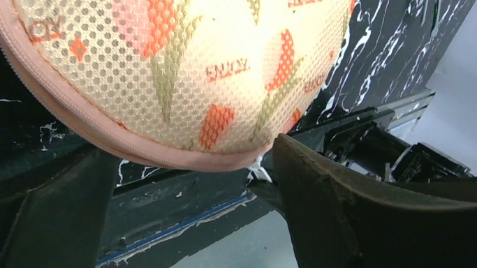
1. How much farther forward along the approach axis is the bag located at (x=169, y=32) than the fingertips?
0.006 meters.
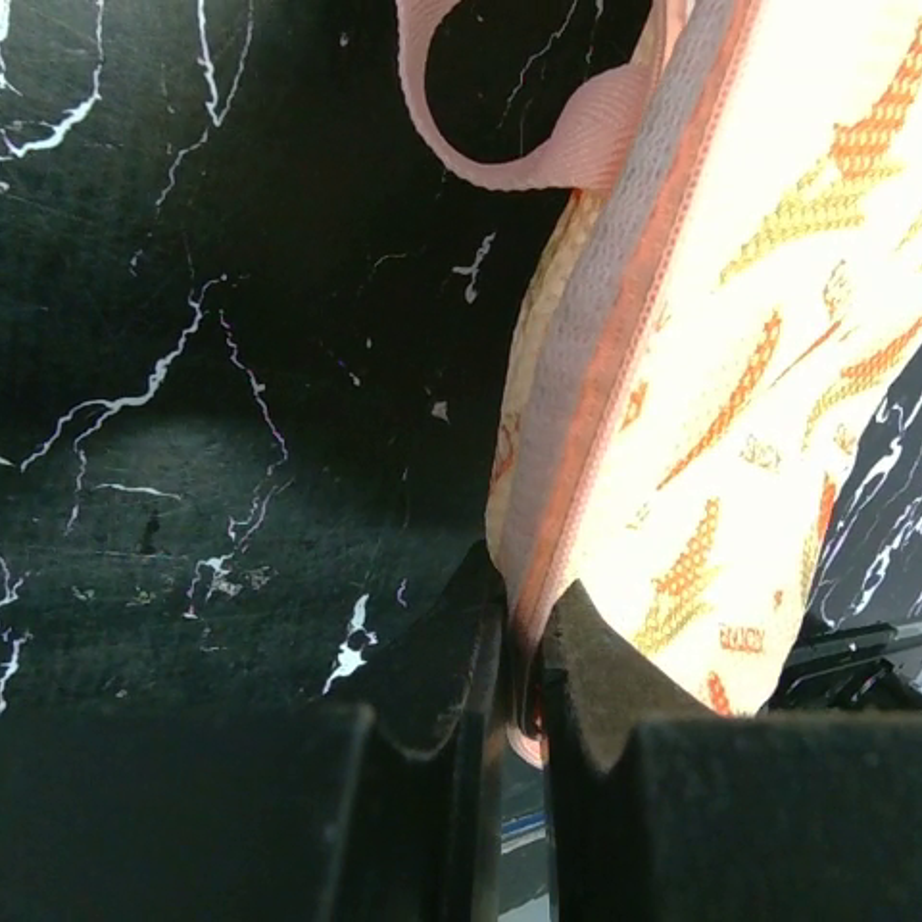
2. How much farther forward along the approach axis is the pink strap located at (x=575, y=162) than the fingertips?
0.037 meters.
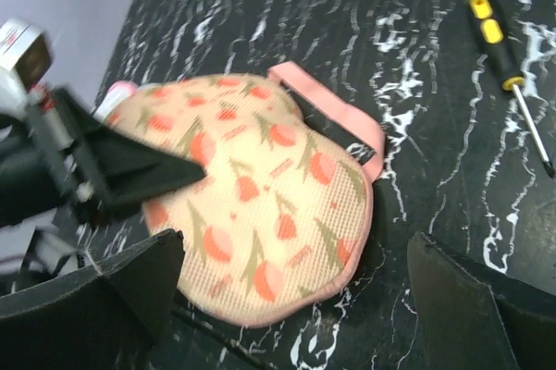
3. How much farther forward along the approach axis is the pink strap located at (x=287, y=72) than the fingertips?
0.296 meters.
